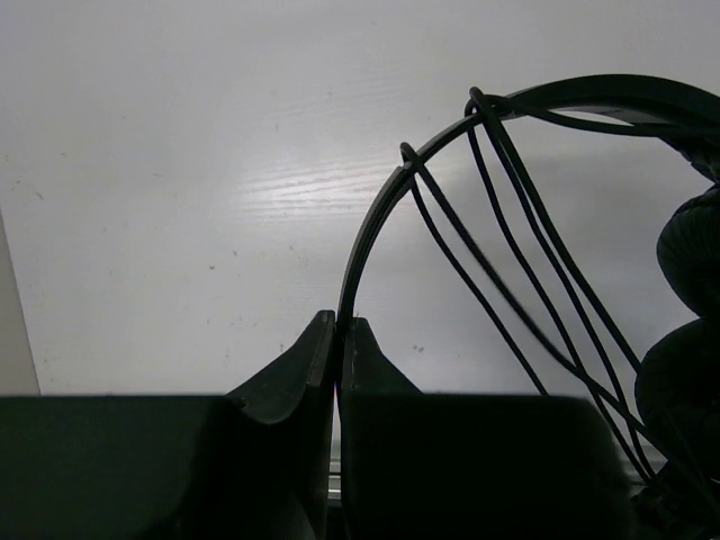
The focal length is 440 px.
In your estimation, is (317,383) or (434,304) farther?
(434,304)

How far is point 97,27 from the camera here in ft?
1.20

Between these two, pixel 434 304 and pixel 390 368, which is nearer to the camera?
pixel 390 368

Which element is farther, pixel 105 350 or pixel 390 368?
pixel 105 350

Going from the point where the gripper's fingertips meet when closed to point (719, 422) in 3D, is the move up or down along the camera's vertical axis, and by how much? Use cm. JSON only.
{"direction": "down", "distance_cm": 3.5}

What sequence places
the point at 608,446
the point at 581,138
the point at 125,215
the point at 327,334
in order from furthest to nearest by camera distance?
the point at 125,215 → the point at 581,138 → the point at 327,334 → the point at 608,446

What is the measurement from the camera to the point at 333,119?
1.117 ft

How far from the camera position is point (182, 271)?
38.8 cm

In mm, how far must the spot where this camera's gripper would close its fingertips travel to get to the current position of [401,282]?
207

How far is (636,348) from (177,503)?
1.215ft

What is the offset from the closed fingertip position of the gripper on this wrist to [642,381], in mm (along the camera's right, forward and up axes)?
(117, 22, -26)

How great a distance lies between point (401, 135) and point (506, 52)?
0.09 metres

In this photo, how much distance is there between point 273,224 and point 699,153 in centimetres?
29.3

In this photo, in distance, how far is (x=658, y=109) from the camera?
0.11m

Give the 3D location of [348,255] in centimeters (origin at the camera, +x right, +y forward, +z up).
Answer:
(-1.0, 35.7, 1.5)

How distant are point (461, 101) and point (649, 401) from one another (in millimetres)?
235

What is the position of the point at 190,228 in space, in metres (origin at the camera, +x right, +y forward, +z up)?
(-0.146, 0.380, 0.039)

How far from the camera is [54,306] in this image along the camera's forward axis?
1.383 feet

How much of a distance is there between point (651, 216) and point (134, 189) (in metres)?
0.41

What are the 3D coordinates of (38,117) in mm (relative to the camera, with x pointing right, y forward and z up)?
(-287, 390, 140)

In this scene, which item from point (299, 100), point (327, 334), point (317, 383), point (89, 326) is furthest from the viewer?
point (89, 326)

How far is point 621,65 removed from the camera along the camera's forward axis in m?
0.30

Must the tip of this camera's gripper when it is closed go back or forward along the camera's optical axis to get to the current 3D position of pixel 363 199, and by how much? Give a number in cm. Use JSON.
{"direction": "forward", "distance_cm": 19.7}

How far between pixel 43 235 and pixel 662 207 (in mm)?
520

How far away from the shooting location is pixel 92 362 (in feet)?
1.39

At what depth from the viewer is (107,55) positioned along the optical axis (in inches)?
14.46

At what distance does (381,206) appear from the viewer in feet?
0.40
